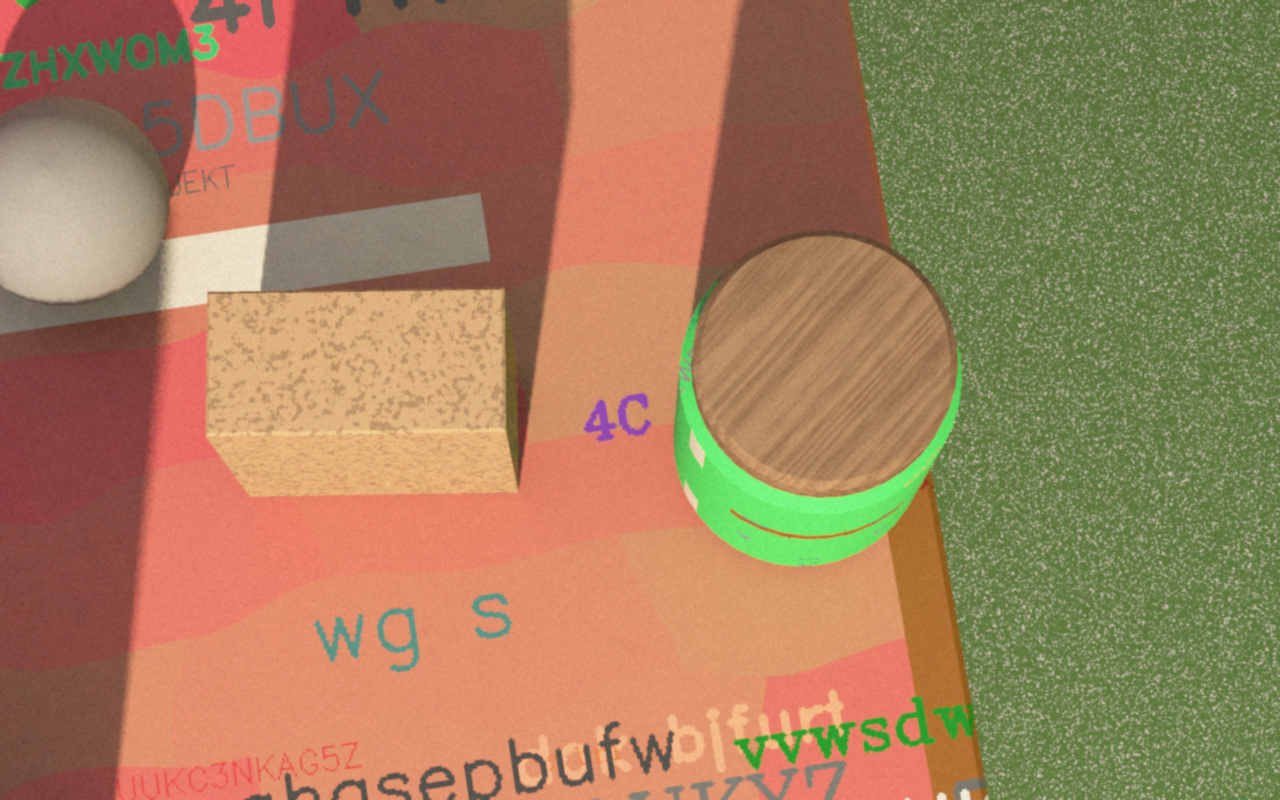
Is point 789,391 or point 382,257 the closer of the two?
point 789,391

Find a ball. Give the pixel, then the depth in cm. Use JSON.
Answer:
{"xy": [76, 201], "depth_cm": 81.6}

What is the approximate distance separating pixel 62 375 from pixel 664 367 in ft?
0.547

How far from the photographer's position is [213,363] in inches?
30.24

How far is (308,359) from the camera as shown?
768mm

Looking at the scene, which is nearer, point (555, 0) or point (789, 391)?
point (789, 391)

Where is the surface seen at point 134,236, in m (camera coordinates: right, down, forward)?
(-0.134, -0.043, 0.828)

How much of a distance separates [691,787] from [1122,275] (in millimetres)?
866

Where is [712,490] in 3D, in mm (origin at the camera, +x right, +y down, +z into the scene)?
(18, 23, 794)

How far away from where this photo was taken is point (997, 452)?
1.637 m

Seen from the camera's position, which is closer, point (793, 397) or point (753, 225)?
point (793, 397)

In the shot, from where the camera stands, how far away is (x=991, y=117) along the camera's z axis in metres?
1.672

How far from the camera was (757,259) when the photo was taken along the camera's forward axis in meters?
0.749

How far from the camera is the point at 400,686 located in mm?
847

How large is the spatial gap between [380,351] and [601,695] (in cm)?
13.2

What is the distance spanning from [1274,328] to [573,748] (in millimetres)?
891

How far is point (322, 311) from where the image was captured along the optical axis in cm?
77.1

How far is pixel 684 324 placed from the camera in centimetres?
86.7
